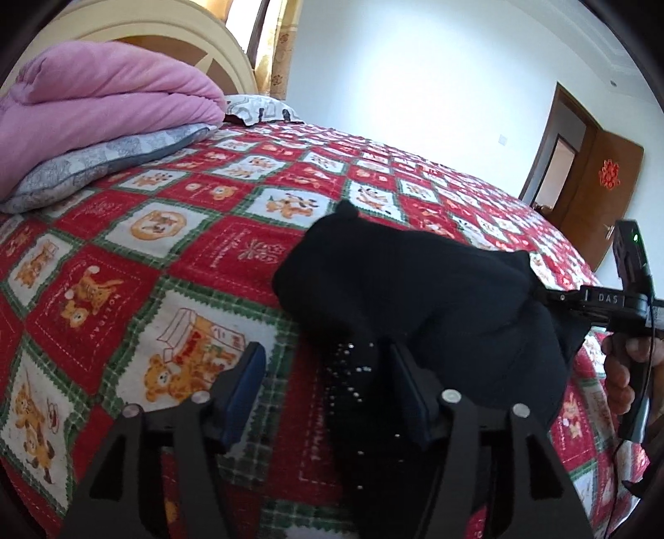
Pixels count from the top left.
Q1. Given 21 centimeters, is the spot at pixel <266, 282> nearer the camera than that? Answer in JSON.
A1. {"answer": true}

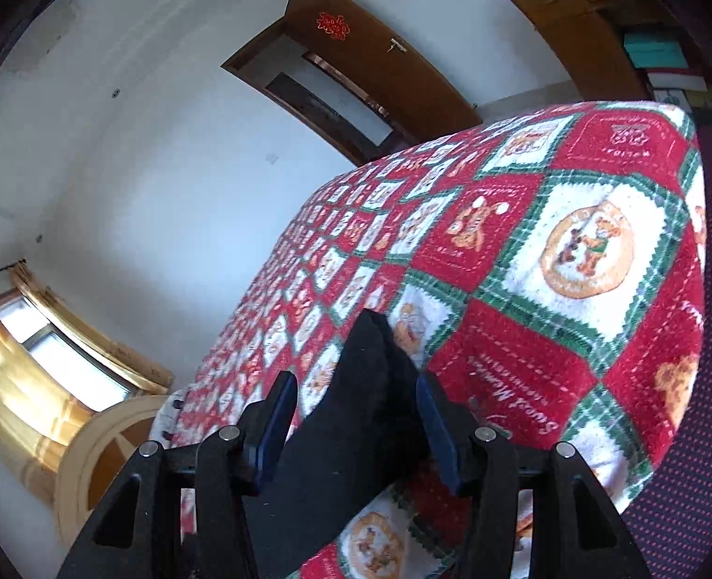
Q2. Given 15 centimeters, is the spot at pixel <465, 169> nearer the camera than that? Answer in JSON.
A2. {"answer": false}

